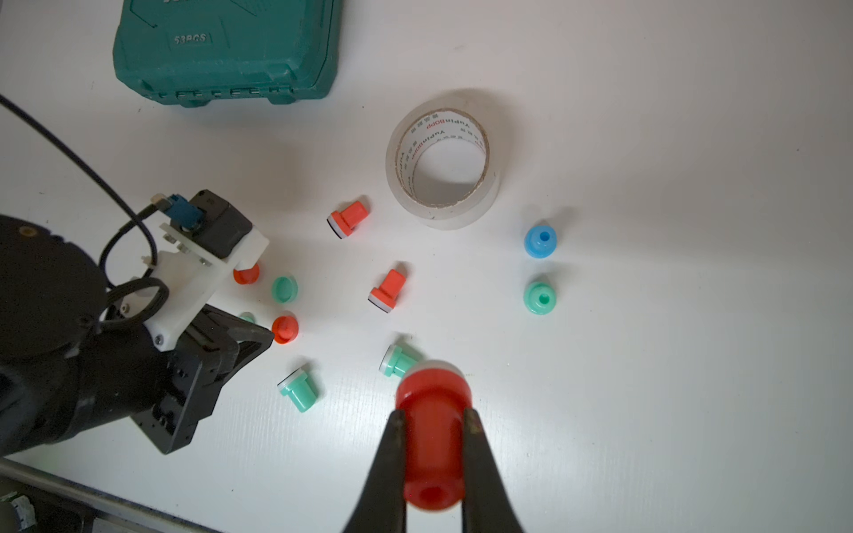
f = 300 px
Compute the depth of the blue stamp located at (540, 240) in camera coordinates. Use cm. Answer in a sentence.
In camera coordinates, the blue stamp located at (540, 240) has a depth of 24.0 cm.
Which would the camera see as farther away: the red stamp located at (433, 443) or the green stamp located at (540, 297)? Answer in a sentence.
Of the red stamp located at (433, 443) and the green stamp located at (540, 297), the one farther from the camera is the green stamp.
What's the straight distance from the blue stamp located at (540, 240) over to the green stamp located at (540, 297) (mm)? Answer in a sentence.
The actual distance between the blue stamp located at (540, 240) and the green stamp located at (540, 297) is close to 43 mm.
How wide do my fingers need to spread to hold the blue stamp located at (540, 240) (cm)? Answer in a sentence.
The breadth of the blue stamp located at (540, 240) is about 2.6 cm.
